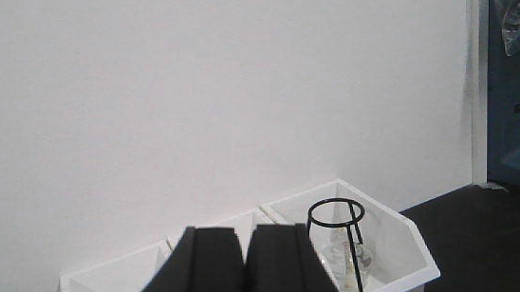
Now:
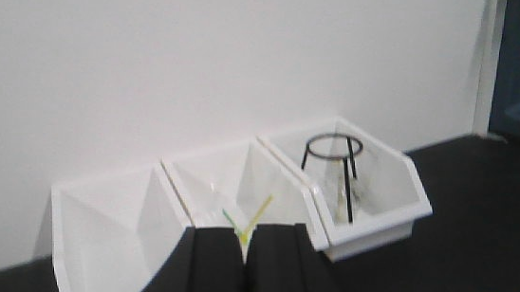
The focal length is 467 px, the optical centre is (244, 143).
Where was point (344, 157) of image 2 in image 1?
[347, 223]
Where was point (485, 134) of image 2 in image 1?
[485, 184]
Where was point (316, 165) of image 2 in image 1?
[320, 232]
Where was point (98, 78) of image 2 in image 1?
[100, 166]
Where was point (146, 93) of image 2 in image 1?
[148, 176]
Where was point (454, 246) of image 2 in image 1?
out of view
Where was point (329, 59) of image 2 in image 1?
[323, 126]
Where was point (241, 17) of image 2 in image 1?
[234, 96]
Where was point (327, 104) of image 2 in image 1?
[326, 169]
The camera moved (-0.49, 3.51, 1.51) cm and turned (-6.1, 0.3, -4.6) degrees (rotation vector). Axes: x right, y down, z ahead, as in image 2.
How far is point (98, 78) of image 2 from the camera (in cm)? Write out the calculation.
Same point in image 1: (100, 166)
Lens distortion: small
Corrected for the turn = (100, 166) rotated by (6.1, -0.3, 4.6) degrees = (98, 105)
Shift in y = 105 - 78 = 27 px
Pixels from centre = 105 - 143 = -38 px
Depth = (focal length * move down - pixels from centre * move ahead) / shift = (467 * 3.51 - (-38) * 1.51) / 27 = (1639.17 - (-57.38)) / 27 = 1696.55 / 27 = 62.8 cm
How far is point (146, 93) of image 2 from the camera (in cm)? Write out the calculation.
Same point in image 1: (148, 176)
Lens distortion: small
Corrected for the turn = (148, 176) rotated by (6.1, -0.3, 4.6) degrees = (145, 118)
Shift in y = 118 - 93 = 25 px
Pixels from centre = 118 - 143 = -25 px
Depth = (focal length * move down - pixels from centre * move ahead) / shift = (467 * 3.51 - (-25) * 1.51) / 25 = (1639.17 - (-37.75)) / 25 = 1676.92 / 25 = 67.1 cm
